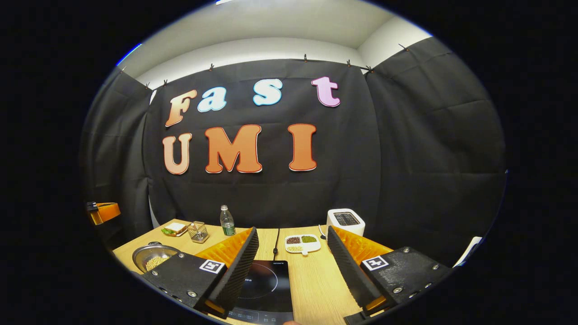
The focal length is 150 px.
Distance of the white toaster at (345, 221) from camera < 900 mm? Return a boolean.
true
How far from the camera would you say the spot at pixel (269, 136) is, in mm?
892
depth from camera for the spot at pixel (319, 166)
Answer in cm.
90.8
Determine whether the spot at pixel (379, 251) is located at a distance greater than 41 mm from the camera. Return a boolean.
true
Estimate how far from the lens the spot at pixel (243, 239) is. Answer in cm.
12.1
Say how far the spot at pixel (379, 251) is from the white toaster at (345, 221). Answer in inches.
19.4
